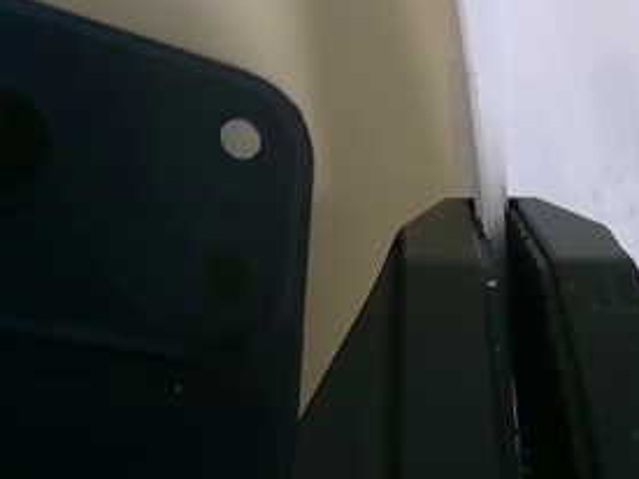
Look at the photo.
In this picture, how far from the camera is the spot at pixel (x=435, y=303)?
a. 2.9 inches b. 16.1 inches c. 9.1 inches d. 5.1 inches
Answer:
a. 2.9 inches
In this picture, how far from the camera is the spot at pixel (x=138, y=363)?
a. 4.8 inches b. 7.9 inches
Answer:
a. 4.8 inches
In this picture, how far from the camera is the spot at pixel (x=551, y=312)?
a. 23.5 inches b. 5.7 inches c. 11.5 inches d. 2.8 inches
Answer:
d. 2.8 inches
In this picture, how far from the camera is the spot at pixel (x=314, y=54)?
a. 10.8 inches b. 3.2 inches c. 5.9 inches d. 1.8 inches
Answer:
c. 5.9 inches
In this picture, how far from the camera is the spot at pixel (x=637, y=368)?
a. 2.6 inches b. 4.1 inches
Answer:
a. 2.6 inches
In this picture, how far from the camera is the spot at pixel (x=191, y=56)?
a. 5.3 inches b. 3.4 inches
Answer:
a. 5.3 inches
